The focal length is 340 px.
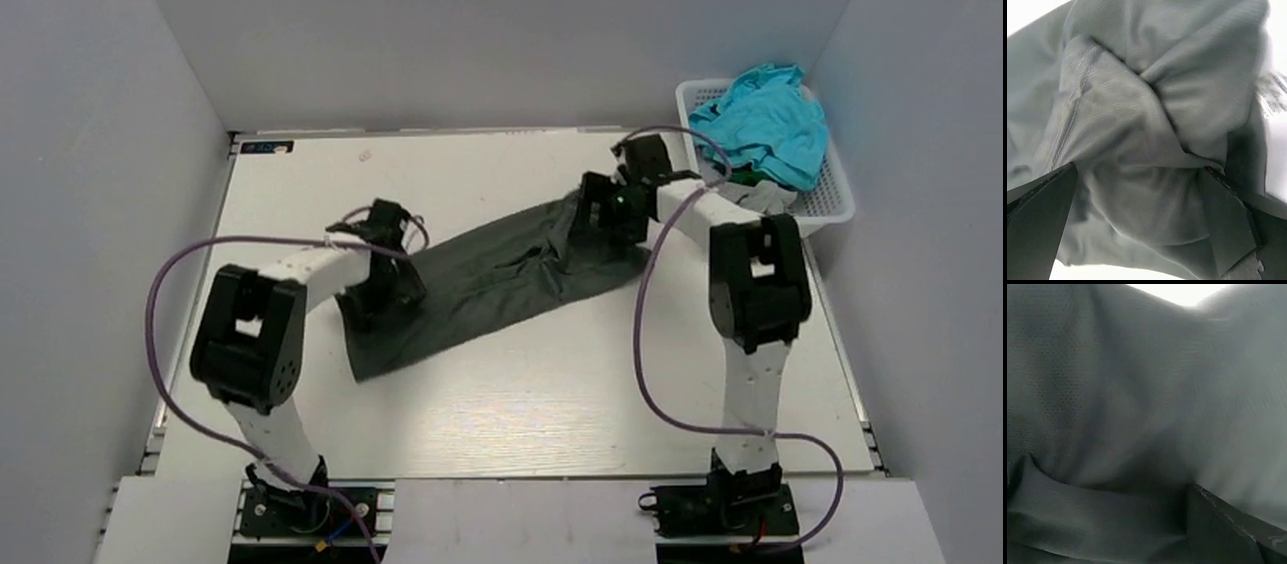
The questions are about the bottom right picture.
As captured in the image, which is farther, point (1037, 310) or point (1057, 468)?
point (1057, 468)

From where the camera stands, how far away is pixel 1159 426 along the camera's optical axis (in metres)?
0.140

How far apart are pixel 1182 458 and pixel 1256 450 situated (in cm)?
3.1

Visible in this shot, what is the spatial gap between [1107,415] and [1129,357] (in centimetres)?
2.5

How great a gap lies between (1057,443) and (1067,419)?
12 millimetres

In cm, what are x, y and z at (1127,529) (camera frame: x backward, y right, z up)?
(-15.3, -0.9, -4.9)

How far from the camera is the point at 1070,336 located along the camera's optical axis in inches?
4.54

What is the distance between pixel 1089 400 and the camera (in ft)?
0.425

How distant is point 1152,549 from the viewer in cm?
15.7

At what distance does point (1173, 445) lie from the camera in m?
0.145

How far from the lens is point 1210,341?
0.123 m

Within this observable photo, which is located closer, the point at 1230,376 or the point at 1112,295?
the point at 1112,295

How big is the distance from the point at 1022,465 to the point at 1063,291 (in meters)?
0.069

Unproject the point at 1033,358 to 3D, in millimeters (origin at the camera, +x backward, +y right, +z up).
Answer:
(-116, -39, 23)

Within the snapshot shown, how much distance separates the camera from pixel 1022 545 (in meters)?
0.148

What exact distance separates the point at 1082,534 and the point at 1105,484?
0.025 meters

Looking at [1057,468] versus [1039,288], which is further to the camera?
[1057,468]

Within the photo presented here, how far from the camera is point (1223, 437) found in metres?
0.145

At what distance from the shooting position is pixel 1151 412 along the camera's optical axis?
0.136 m

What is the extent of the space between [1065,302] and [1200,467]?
8.7 cm

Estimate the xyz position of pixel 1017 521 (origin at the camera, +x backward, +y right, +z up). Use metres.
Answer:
(-0.141, -0.057, -0.043)
